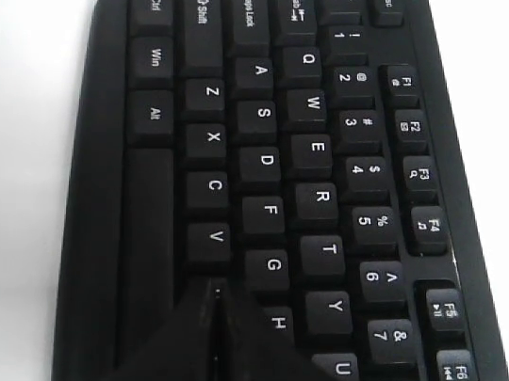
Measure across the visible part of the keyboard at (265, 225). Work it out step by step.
True size ≈ 14.4 cm
Opposite edges: (65, 225), (475, 225)
Size in the image = 475 − 65 = 410 px
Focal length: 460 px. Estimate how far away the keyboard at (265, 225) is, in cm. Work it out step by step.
Distance = focal length × true size / size in the image = 460 × 14.4 / 410 = 16.2 cm
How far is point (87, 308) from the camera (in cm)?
15.1
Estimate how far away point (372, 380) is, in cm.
14.4
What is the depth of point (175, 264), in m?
0.154
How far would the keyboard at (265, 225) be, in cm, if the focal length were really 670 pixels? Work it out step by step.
Distance = focal length × true size / size in the image = 670 × 14.4 / 410 = 23.5 cm
